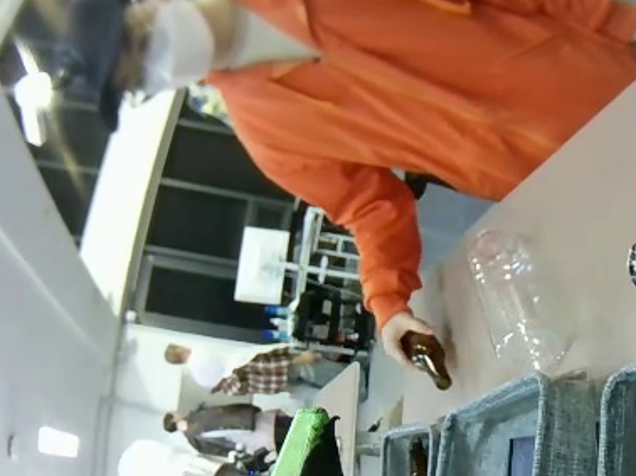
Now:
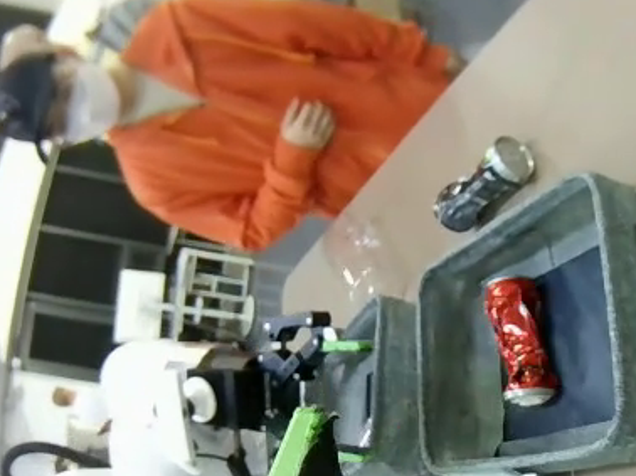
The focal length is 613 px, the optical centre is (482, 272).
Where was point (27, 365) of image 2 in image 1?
[142, 319]
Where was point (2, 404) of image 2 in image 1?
[114, 357]
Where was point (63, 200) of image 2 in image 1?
[184, 154]
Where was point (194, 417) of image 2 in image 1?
out of view
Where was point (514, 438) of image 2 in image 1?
out of view
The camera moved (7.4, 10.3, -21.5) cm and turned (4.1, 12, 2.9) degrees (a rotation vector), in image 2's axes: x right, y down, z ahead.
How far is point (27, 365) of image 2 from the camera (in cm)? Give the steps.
Same point in image 1: (142, 319)
Lens distortion: too large to triangulate
Estimated depth: about 449.2 cm
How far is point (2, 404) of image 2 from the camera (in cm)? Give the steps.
Same point in image 1: (114, 357)
Lens distortion: too large to triangulate
Estimated depth: about 414.4 cm
